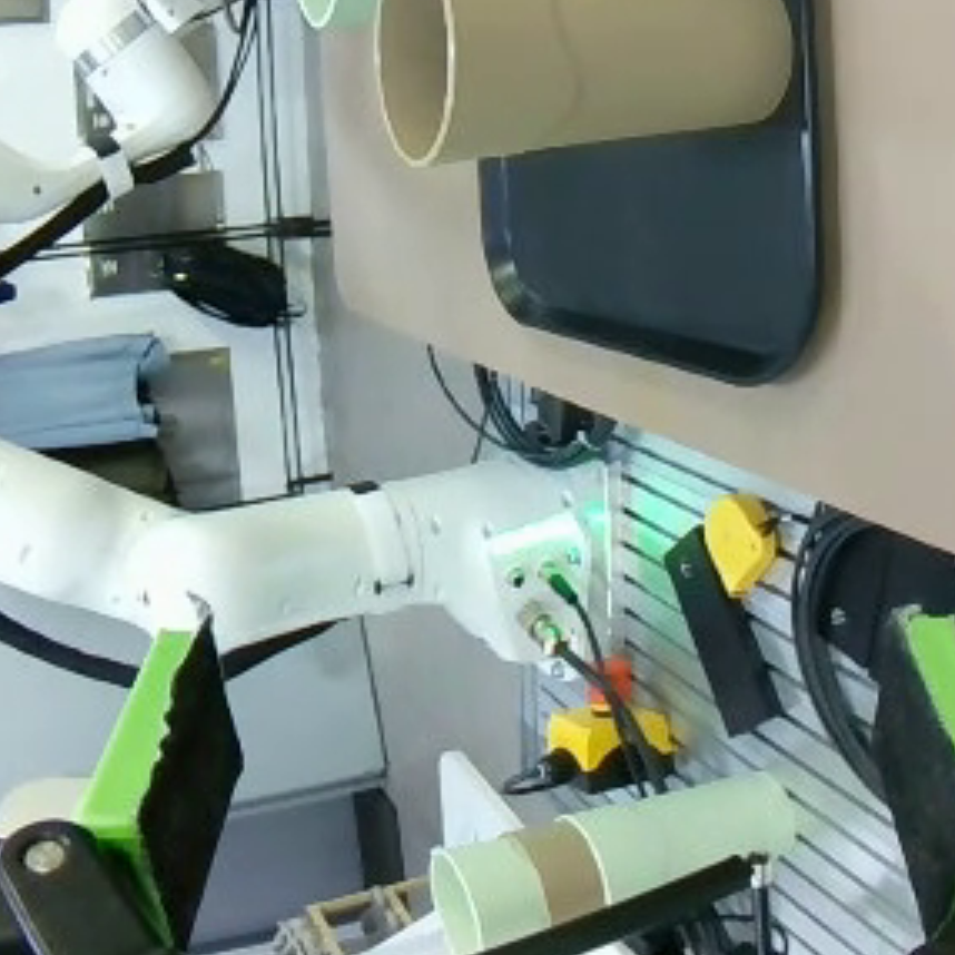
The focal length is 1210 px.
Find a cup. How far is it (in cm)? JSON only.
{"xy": [505, 48], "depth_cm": 42.4}
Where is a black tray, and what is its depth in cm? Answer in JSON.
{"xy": [669, 248], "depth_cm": 60.2}
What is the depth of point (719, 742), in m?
0.881
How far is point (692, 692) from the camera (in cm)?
90.4
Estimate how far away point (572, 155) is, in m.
0.687
